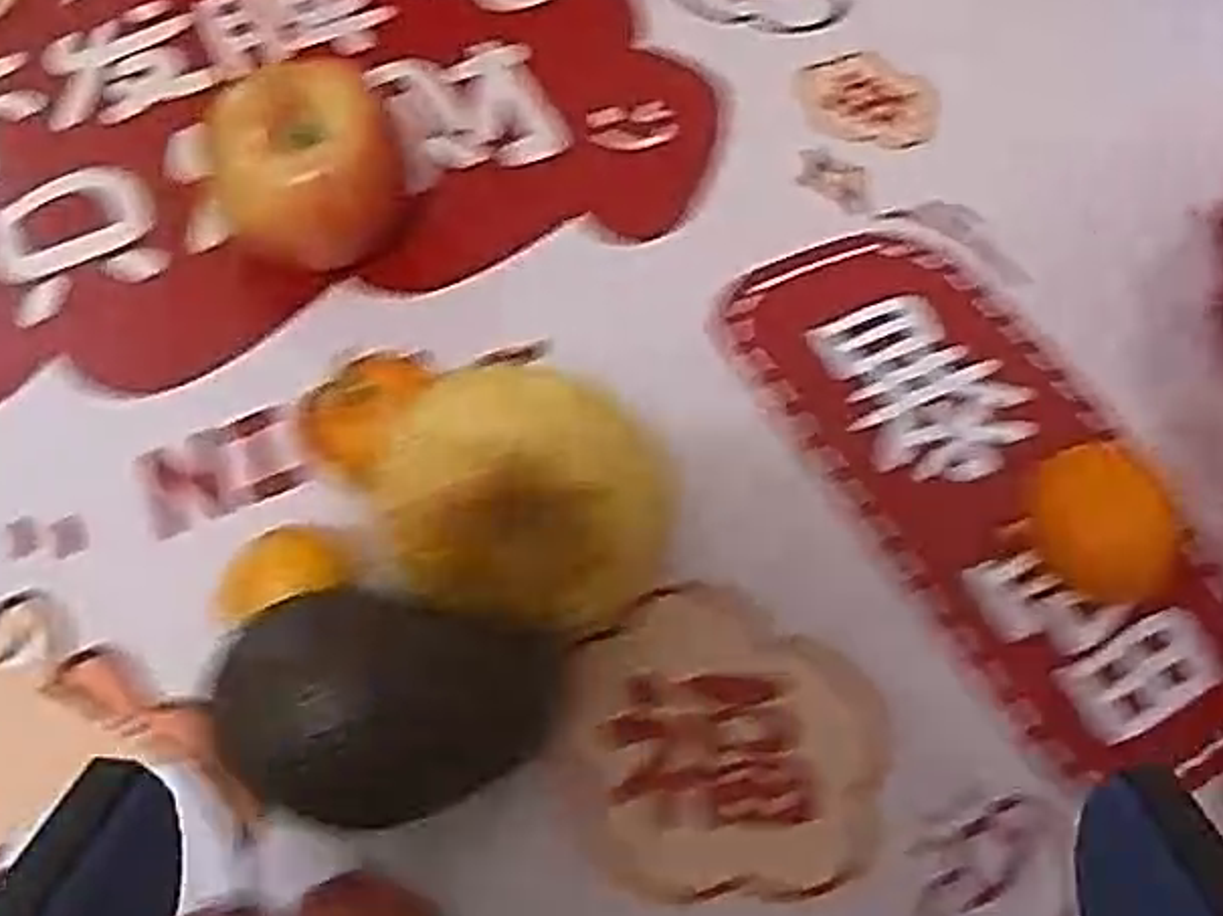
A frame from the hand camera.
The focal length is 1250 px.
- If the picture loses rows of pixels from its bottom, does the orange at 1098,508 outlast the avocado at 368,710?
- Yes.
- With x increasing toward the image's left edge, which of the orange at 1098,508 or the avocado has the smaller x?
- The orange.
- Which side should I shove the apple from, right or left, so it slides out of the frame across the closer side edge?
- Right.
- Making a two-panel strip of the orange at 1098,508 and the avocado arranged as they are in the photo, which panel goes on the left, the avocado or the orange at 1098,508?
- The avocado.
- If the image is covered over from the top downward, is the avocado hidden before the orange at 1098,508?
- No.
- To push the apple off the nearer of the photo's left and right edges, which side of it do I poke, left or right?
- Right.
